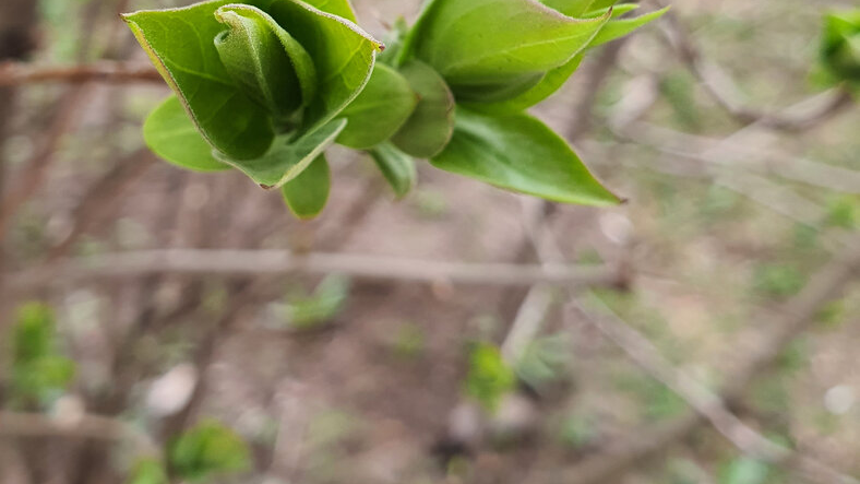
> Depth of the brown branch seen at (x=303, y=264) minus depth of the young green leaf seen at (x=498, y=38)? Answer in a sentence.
Measured from the camera, the brown branch seen at (x=303, y=264) sits behind the young green leaf seen at (x=498, y=38) by 19.7 cm.
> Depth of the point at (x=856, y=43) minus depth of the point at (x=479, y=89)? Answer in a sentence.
Measured from the camera, the point at (x=856, y=43) sits behind the point at (x=479, y=89) by 7.6 cm.
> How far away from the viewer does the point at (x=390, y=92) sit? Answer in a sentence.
The distance from the camera to the point at (x=390, y=92) comes out to 17.0 cm.
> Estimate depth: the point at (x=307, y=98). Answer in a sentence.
The photo places the point at (x=307, y=98) at a depth of 17.0 cm.
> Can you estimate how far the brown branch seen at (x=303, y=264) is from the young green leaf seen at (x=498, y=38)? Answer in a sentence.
The direct distance between the young green leaf seen at (x=498, y=38) and the brown branch seen at (x=303, y=264) works out to 21.0 cm.
